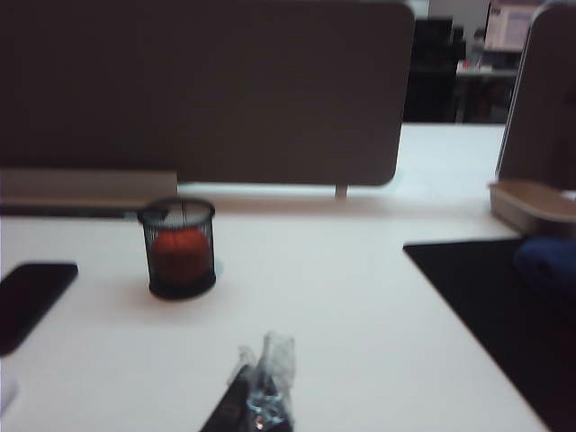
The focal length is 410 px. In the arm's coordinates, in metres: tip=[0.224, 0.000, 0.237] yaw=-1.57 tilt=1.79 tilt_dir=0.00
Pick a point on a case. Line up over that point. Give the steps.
Case: at (4, 396)
Spot straight below the gripper: below the picture
Offset right in the picture: about -0.249 m
Offset up in the picture: about 0.205 m
Picture right, in the arm's axes = (cos(yaw), sin(yaw)) = (cos(-1.57), sin(-1.57)) = (0.001, -1.000)
Picture up, in the arm's axes = (-sin(yaw), cos(yaw)) = (1.000, 0.001)
Move = offset right * picture right + offset up * picture up = -0.249 * (0.001, -1.000) + 0.205 * (1.000, 0.001) = (0.205, 0.249) m
Target = tip + move = (0.224, 0.000) + (0.205, 0.249) = (0.429, 0.249) m
Length of the move = sqrt(0.205^2 + 0.249^2) = 0.323 m
Already lined up (within 0.02 m)? 0.323 >= 0.02, so no
